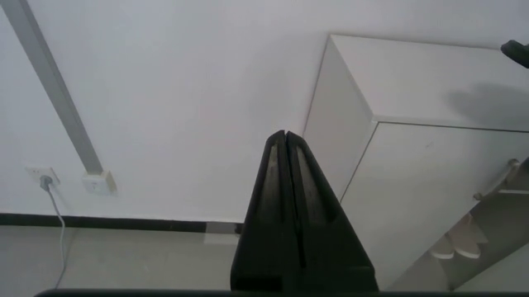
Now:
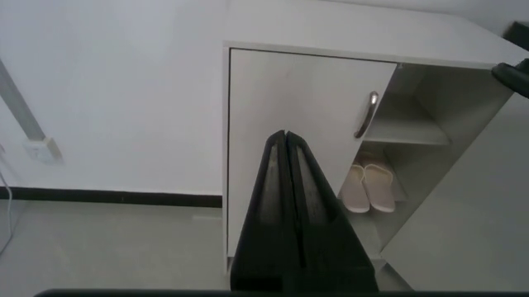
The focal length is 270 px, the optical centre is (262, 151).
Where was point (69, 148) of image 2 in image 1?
[126, 181]
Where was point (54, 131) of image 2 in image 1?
[113, 165]
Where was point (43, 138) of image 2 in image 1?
[101, 171]
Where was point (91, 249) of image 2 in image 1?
[146, 281]
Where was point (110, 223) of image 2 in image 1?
[161, 253]
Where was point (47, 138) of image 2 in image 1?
[105, 171]
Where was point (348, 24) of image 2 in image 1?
[473, 80]
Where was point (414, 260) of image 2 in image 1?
out of view
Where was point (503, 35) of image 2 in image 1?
out of view
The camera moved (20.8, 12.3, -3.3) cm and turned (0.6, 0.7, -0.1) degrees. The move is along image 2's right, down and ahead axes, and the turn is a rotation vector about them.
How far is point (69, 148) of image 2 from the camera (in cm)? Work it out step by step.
Same point in image 1: (126, 181)
Lens distortion: small
With the camera's turn undone = (126, 181) rotated by (-0.6, -0.7, 0.1) degrees = (122, 184)
Parallax in x = 122 - 69 = 53 px
Pixels from centre = 122 - 262 = -140 px
Depth = (focal length * move right - pixels from centre * move ahead) / parallax = (270 * 20.8 - (-140) * (-3.3)) / 53 = (5616 - 462) / 53 = 5154 / 53 = 97.2 cm
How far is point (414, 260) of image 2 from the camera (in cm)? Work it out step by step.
Same point in image 1: out of view, so can't triangulate
Estimated depth ≈ 83.7 cm
